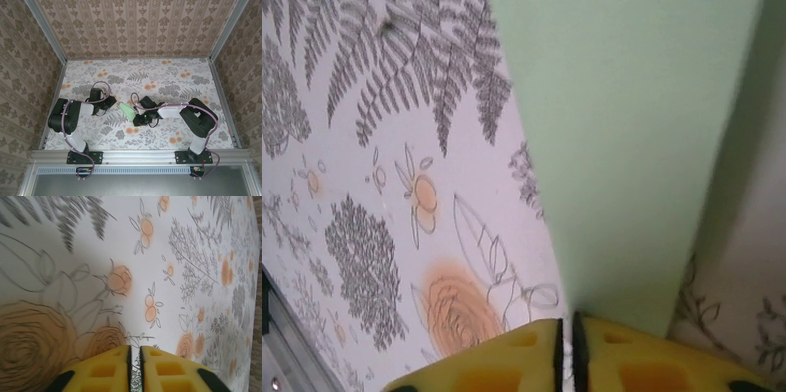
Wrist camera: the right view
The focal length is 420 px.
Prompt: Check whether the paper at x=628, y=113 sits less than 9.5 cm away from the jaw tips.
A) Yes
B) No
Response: A

